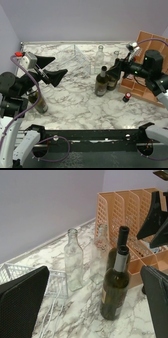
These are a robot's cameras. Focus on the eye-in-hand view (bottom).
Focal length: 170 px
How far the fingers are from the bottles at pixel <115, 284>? Estimated at 0.305 m.
